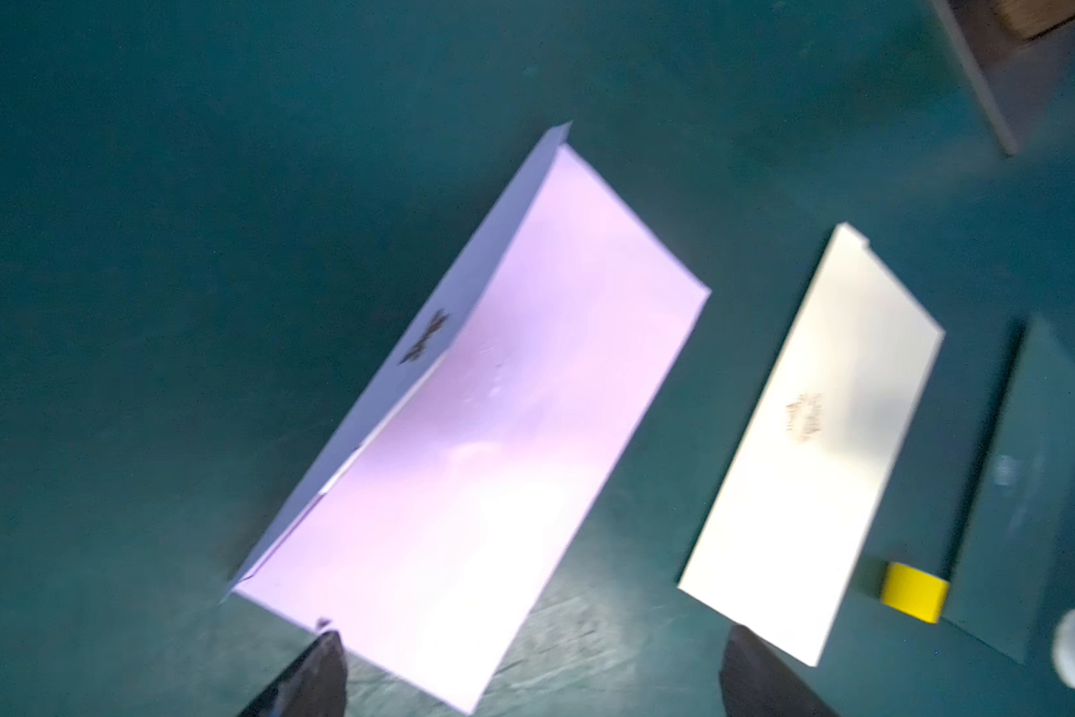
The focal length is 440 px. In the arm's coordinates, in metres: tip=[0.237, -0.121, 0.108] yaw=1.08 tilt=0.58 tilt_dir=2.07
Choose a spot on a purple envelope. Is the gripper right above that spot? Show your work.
Purple envelope: pixel (413, 543)
Where the gripper would land: (459, 507)
Gap right in the picture: about -0.018 m
Gap up in the picture: about -0.012 m
Picture right, in the arm's axes = (cos(yaw), sin(yaw)) = (cos(1.08), sin(1.08)) = (0.471, 0.882)
Picture up, in the arm's axes = (-sin(yaw), cos(yaw)) = (-0.882, 0.471)
Move = gap right * picture right + gap up * picture up = -0.018 * (0.471, 0.882) + (-0.012) * (-0.882, 0.471) = (0.002, -0.022) m
New position = tip + move = (0.237, -0.121) + (0.002, -0.022) = (0.239, -0.143) m
Distance to move = sqrt(0.002^2 + (-0.022)^2) = 0.022 m
Lined up (within 0.02 m)? 0.022 >= 0.02, so no
